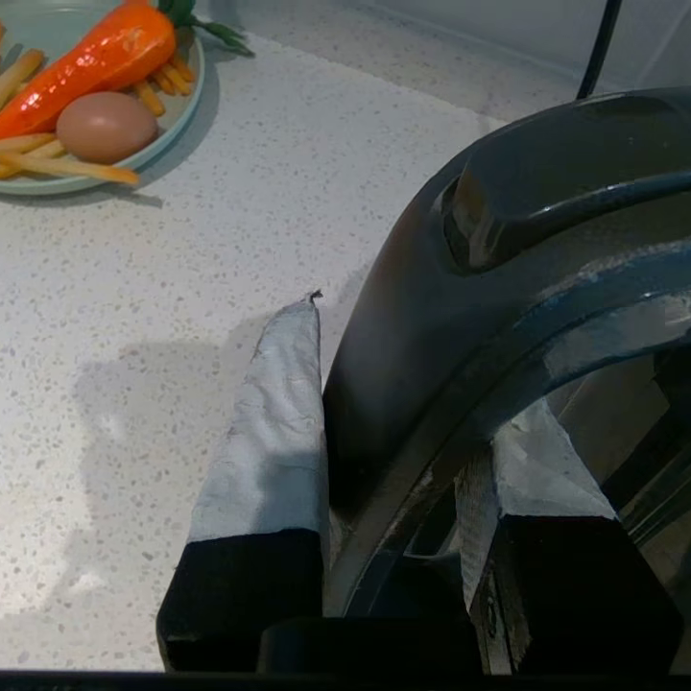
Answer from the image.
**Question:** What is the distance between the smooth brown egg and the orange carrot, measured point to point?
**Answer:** The estimated distance from the orange carrot to the smooth brown egg is 5.5 cm.

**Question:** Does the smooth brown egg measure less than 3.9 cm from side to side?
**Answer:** No.

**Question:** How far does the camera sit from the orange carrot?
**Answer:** The orange carrot lies at roughly 39.1 cm from the camera.

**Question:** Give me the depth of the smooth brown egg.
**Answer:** The estimated depth of the smooth brown egg from the camera is 37.4 cm.

